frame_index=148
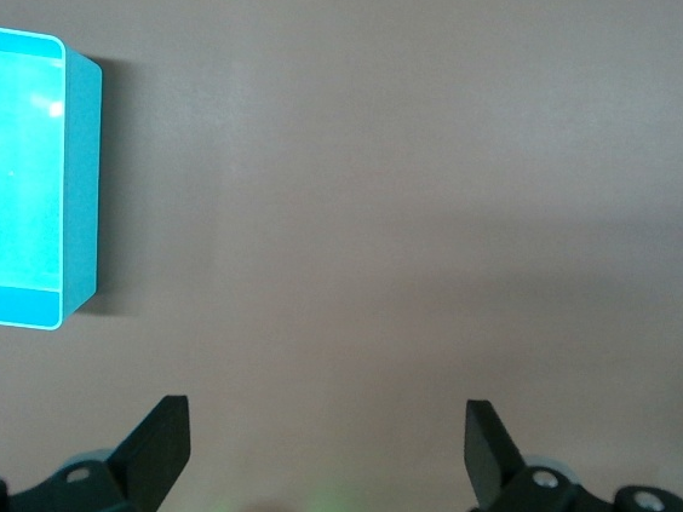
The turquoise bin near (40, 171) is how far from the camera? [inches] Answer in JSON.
{"value_in": 24.0}

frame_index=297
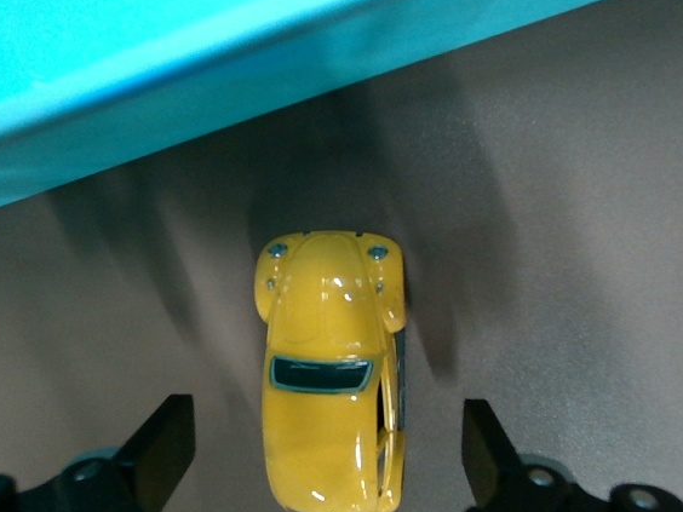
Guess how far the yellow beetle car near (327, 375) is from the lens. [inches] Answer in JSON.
{"value_in": 5.5}

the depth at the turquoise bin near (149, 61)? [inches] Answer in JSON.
{"value_in": 3.1}

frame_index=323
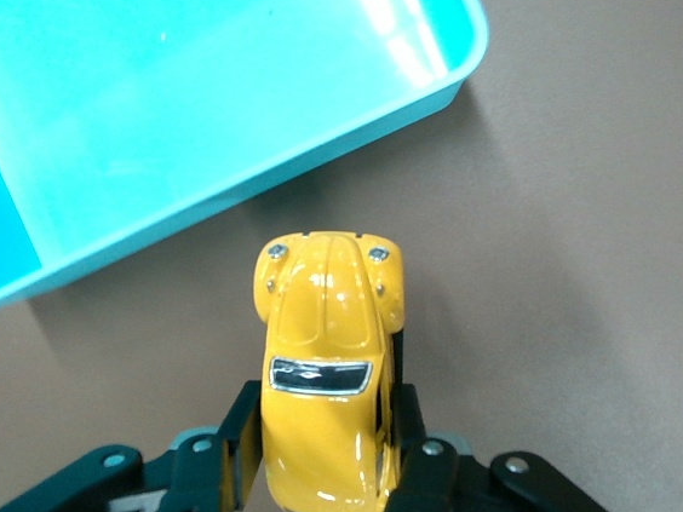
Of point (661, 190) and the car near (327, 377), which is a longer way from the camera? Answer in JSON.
{"value": "point (661, 190)"}

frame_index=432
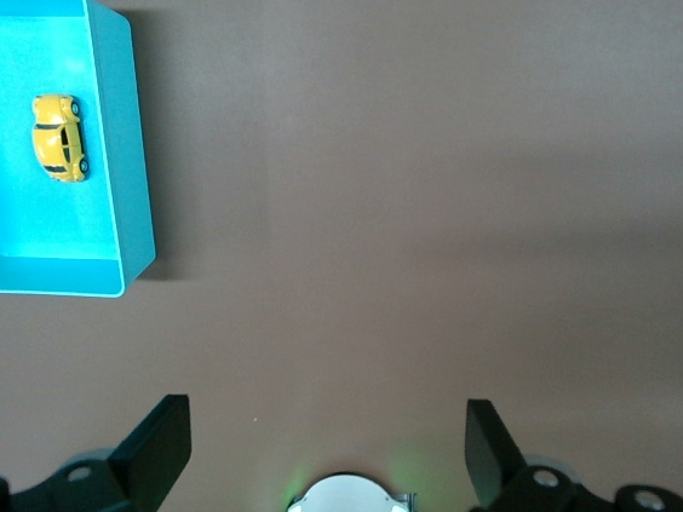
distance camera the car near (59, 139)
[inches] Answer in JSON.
{"value_in": 22.0}

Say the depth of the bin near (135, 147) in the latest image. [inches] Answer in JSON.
{"value_in": 22.2}

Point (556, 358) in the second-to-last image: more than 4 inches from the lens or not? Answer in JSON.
{"value": true}

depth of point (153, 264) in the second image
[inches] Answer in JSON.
{"value_in": 7.0}

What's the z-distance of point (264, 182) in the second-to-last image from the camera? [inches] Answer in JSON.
{"value_in": 9.6}

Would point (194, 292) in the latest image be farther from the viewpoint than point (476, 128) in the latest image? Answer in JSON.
{"value": true}

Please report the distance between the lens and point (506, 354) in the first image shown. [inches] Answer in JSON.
{"value_in": 26.7}

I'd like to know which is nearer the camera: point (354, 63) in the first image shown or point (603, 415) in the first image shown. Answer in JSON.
{"value": "point (354, 63) in the first image shown"}

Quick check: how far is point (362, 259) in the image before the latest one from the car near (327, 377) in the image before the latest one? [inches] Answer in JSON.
{"value_in": 1.4}

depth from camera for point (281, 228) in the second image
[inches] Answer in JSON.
{"value_in": 6.5}

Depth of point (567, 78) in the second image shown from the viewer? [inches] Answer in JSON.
{"value_in": 5.4}

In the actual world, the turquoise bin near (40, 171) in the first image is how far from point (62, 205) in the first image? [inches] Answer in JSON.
{"value_in": 4.6}

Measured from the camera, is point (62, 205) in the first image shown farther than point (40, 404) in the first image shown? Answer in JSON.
{"value": false}

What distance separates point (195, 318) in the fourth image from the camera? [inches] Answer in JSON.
{"value_in": 26.0}

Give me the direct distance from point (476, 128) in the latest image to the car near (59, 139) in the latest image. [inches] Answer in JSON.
{"value_in": 19.4}

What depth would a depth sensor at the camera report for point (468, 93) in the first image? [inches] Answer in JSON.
{"value_in": 23.7}

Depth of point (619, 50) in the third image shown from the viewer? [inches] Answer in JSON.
{"value_in": 9.1}

